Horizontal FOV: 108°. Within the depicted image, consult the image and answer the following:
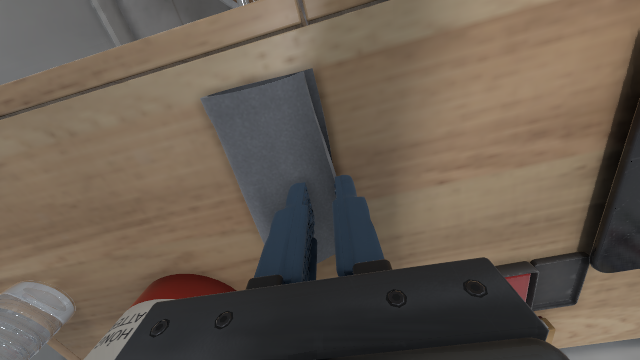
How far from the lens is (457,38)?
0.147m

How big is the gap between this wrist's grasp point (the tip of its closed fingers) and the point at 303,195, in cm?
2.4

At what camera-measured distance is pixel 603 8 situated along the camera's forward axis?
0.461ft

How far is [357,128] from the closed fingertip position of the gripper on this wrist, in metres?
0.058

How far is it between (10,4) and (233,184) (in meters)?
0.796

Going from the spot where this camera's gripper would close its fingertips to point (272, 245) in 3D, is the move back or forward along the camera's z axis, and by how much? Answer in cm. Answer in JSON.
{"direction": "back", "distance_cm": 5.6}

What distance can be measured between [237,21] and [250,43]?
14 millimetres

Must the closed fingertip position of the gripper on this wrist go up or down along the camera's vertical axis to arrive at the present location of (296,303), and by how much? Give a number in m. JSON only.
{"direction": "down", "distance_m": 0.020}

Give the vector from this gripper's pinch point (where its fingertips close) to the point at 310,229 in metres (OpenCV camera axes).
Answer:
(-0.008, 0.016, -0.022)

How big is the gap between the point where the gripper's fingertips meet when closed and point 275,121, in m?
0.061

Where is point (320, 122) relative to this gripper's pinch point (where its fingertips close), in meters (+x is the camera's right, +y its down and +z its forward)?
(-0.002, -0.052, 0.012)

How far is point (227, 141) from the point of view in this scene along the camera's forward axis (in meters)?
0.157

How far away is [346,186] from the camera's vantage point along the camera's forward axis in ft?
0.426

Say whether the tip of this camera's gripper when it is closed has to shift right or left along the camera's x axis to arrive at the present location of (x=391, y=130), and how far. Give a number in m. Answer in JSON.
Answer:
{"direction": "right", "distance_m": 0.050}

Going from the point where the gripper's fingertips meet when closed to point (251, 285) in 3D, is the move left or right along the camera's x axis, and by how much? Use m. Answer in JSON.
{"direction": "left", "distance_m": 0.026}

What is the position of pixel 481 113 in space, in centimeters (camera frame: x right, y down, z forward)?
(11.4, -4.7, 16.7)

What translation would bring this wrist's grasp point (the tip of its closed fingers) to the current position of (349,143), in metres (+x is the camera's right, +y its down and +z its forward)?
(0.019, -0.039, 0.024)

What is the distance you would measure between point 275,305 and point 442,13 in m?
0.177

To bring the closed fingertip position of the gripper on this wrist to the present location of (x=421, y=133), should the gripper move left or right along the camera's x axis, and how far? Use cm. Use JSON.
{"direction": "right", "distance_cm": 7.2}

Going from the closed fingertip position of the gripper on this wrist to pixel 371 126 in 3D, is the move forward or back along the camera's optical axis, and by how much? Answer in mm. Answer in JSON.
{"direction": "forward", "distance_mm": 19}
